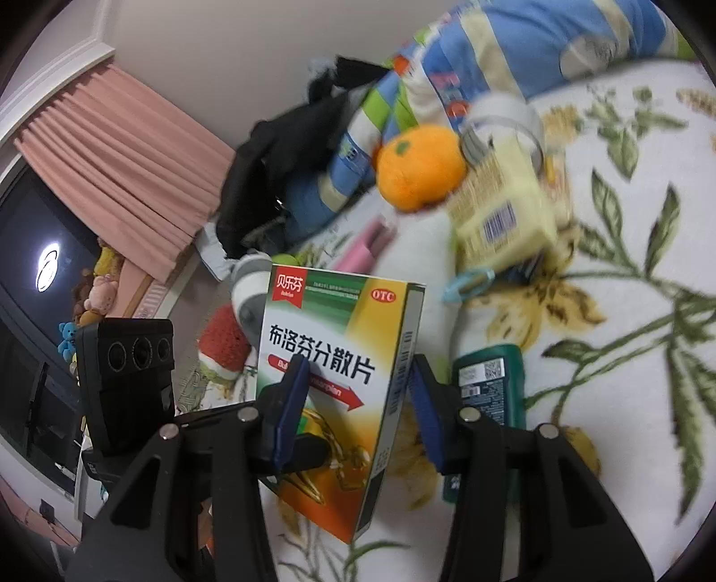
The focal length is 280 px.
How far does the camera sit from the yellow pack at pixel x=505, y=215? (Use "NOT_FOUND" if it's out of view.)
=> 0.164 m
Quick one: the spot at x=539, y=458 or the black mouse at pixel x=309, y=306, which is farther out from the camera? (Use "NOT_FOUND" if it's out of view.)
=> NOT_FOUND
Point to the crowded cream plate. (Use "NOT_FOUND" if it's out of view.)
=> NOT_FOUND
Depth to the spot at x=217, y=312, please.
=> 0.617 m
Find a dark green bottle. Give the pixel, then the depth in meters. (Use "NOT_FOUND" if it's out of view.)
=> x=488, y=385, 0.149 m
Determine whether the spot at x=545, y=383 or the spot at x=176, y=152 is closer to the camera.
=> the spot at x=545, y=383
